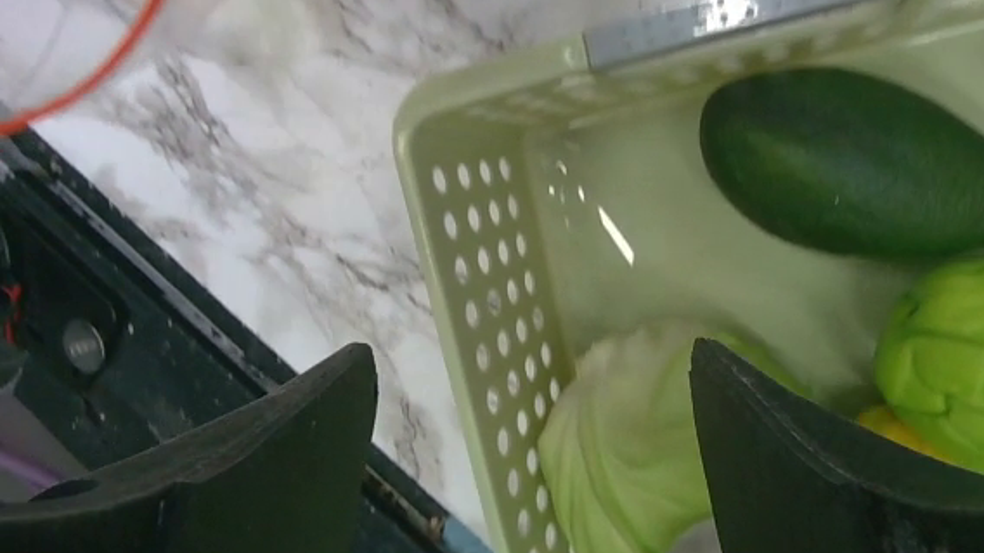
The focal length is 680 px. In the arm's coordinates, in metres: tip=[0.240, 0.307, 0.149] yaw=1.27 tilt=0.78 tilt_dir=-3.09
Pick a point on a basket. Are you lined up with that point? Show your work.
Basket: at (572, 221)
Where the gripper would land, going straight down: (648, 266)
Gap right in the image ≈ -0.032 m
Gap up in the image ≈ 0.017 m
Image right, in the arm's axes = (cos(yaw), sin(yaw)) = (cos(1.27), sin(1.27)) = (0.296, 0.955)
Image up, in the arm's axes = (-sin(yaw), cos(yaw)) = (-0.955, 0.296)
Move = gap right × image right + gap up × image up = -0.032 × (0.296, 0.955) + 0.017 × (-0.955, 0.296) = (-0.026, -0.026) m
New position = tip + move = (0.240, 0.307) + (-0.026, -0.026) = (0.214, 0.281) m
Length of the move = √((-0.026)² + (-0.026)²) = 0.037 m
Lined up (within 0.02 m)? 0.037 ≥ 0.02, so no
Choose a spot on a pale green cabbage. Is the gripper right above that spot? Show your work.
Pale green cabbage: at (617, 441)
Where the gripper would land, going straight down: (648, 266)
Gap right in the image ≈ 0.005 m (measured parallel to the ground, though from here the point appears left of the landing spot)
Gap up in the image ≈ -0.041 m
Image right, in the arm's axes = (cos(yaw), sin(yaw)) = (cos(1.27), sin(1.27)) = (0.296, 0.955)
Image up, in the arm's axes = (-sin(yaw), cos(yaw)) = (-0.955, 0.296)
Move = gap right × image right + gap up × image up = 0.005 × (0.296, 0.955) + (-0.041) × (-0.955, 0.296) = (0.041, -0.007) m
New position = tip + move = (0.240, 0.307) + (0.041, -0.007) = (0.281, 0.300) m
Length of the move = √(0.041² + (-0.007)²) = 0.042 m
Lined up (within 0.02 m)? 0.042 ≥ 0.02, so no
